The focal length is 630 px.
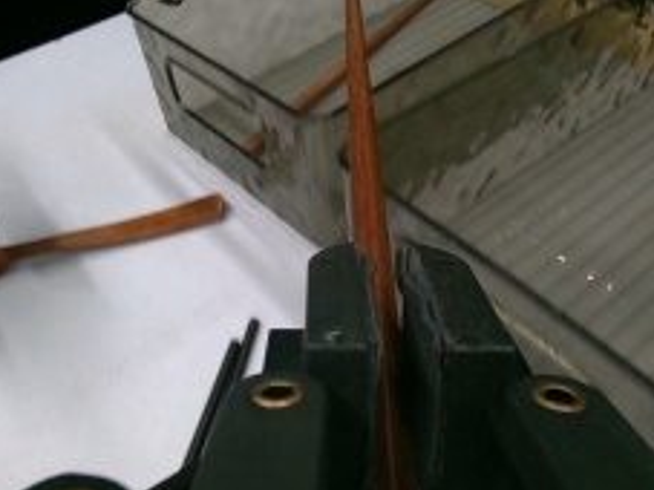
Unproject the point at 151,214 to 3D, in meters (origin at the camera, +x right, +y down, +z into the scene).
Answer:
(-0.089, -0.015, 0.317)

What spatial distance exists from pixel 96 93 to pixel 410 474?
38.7cm

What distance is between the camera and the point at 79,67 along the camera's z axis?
1.418 feet

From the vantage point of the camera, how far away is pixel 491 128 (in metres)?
0.28

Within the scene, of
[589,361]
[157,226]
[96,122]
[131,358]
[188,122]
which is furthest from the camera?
[96,122]

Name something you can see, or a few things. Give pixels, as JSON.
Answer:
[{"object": "chopstick", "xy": [370, 159]}]

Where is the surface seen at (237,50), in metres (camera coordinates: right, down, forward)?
(-0.055, -0.119, 0.381)

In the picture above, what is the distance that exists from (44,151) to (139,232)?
0.11 m

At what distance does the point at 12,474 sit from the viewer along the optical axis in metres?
0.23

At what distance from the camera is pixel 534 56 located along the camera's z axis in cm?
27.1

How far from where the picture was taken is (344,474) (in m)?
0.07

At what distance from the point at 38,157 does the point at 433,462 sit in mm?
354

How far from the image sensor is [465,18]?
42.9 centimetres

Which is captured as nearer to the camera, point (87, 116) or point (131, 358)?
point (131, 358)

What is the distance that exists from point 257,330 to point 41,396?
0.09 m

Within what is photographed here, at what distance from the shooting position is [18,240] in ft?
1.05

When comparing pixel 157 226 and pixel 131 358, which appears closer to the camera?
pixel 131 358

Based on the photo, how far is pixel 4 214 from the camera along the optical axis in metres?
0.34
